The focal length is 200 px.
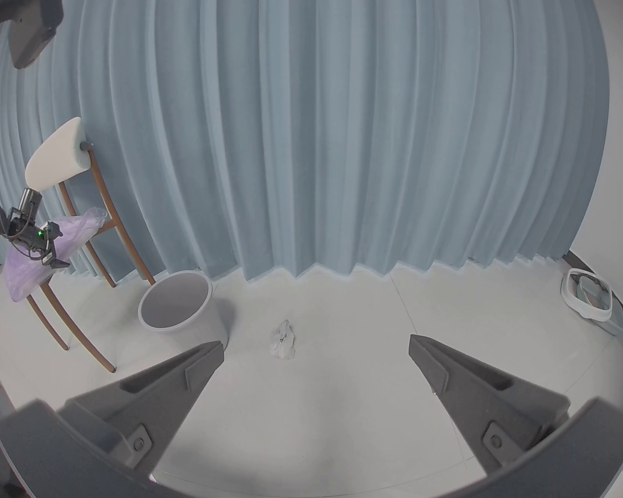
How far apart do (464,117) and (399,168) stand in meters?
0.30

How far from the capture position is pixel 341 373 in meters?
0.54

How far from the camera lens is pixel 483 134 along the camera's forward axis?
51.6 cm

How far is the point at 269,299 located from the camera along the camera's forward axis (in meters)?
0.79

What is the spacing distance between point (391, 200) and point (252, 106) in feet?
1.84

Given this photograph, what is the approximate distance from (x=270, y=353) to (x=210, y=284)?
0.29 m

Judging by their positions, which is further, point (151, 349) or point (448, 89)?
point (151, 349)

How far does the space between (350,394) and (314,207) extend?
2.049 feet

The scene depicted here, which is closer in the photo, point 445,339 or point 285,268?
point 445,339

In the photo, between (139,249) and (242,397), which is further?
(139,249)

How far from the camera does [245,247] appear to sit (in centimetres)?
75.5

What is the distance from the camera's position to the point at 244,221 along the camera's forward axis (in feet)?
2.32

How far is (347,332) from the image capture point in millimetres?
655

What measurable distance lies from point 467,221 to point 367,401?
78.2 centimetres

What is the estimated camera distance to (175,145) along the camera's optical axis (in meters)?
0.55

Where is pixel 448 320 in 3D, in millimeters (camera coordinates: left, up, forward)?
(-511, -270, 646)

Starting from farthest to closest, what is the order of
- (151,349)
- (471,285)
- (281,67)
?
(471,285), (151,349), (281,67)

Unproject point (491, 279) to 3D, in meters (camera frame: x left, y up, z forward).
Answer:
(-0.875, -0.152, 0.774)

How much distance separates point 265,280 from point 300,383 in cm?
46.2

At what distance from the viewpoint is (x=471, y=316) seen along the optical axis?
0.64 m

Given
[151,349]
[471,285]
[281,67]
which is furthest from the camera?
[471,285]

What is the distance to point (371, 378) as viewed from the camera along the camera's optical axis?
522 mm

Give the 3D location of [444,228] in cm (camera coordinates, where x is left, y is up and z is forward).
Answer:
(-55.2, 8.2, 74.3)
